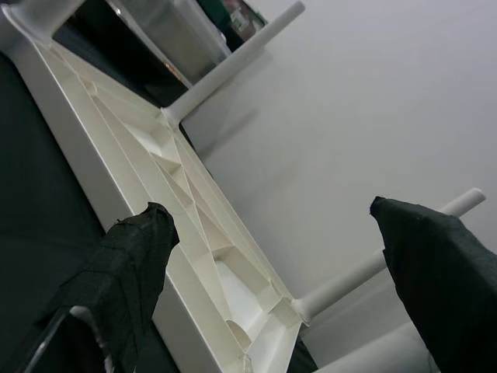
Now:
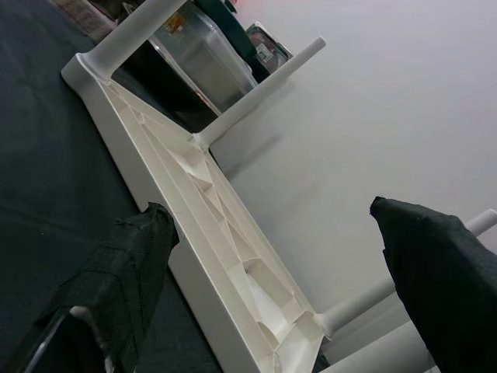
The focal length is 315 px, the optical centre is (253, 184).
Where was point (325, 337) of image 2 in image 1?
[303, 324]
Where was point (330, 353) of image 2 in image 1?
[309, 338]
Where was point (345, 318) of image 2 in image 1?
[323, 303]
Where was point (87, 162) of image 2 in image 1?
[14, 141]
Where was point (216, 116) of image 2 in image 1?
[186, 88]
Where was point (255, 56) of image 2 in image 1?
[230, 24]
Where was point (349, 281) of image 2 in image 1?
[328, 264]
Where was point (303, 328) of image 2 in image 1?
[280, 315]
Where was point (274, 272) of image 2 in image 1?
[249, 258]
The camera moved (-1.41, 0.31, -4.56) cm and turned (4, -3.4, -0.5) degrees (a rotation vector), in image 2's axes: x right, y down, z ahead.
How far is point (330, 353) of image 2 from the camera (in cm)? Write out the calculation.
Same point in image 1: (309, 338)
Lens distortion: small
Corrected for the turn = (309, 338) rotated by (-4, 3.4, 0.5) degrees = (330, 369)
Parallax in y = 369 - 353 = 16 px
Pixels from centre = 369 - 184 = 185 px
Depth = (focal length * move down - pixels from centre * move ahead) / parallax = (315 * 0.31 - 185 * (-4.56)) / 16 = (97.65 - (-843.6)) / 16 = 941.25 / 16 = 58.8 cm
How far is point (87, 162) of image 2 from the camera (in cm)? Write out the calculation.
Same point in image 1: (14, 141)
Lens distortion: small
Corrected for the turn = (14, 141) rotated by (-4, 3.4, 0.5) degrees = (44, 163)
Parallax in x = 44 - 87 = -43 px
Pixels from centre = 44 - 253 = -209 px
Depth = (focal length * move right - pixels from centre * move ahead) / parallax = (315 * (-1.41) - (-209) * (-4.56)) / (-43) = (-444.15 - 953.04) / (-43) = -1397.19 / (-43) = 32.5 cm
